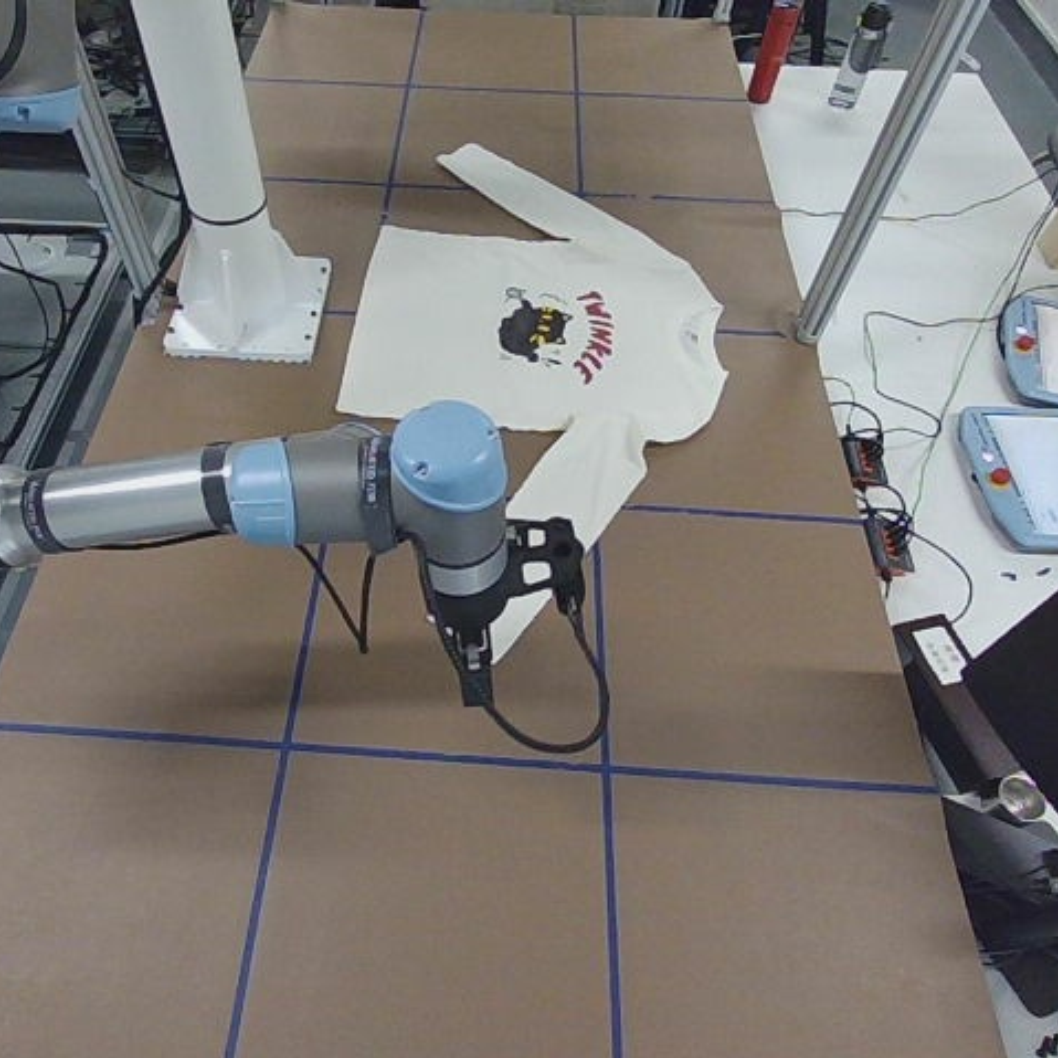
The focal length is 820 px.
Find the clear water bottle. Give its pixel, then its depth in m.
(862, 54), 1.985 m
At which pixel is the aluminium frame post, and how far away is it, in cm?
(948, 43), 101.8 cm
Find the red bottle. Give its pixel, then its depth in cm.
(776, 43), 197.1 cm
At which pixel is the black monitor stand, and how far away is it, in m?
(1037, 758), 0.941 m
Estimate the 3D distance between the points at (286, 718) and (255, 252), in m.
0.754
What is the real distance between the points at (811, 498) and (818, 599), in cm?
18.0
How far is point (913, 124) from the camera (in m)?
1.104
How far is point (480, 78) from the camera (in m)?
1.967
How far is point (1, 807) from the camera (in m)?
0.980
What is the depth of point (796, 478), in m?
1.268
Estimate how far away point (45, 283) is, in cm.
260.5
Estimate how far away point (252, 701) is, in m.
1.060
